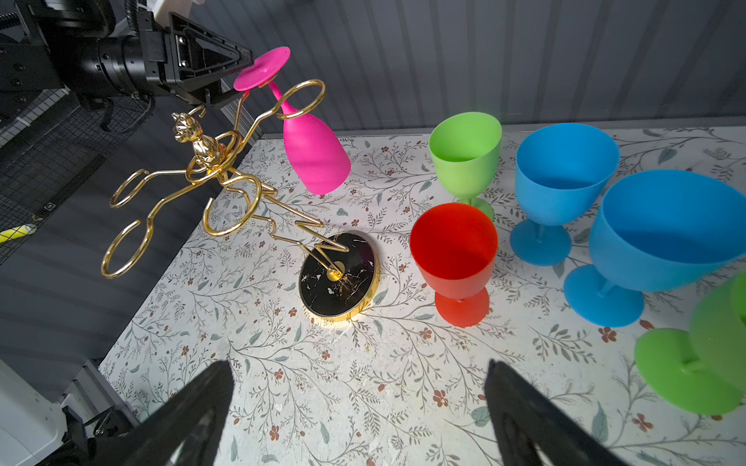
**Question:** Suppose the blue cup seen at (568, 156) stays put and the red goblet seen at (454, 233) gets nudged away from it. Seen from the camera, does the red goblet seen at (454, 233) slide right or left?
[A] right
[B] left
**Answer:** [B]

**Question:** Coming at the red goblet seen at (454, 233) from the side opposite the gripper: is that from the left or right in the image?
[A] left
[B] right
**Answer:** [B]

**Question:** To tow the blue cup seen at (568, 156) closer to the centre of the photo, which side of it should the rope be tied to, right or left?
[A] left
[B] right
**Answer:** [A]

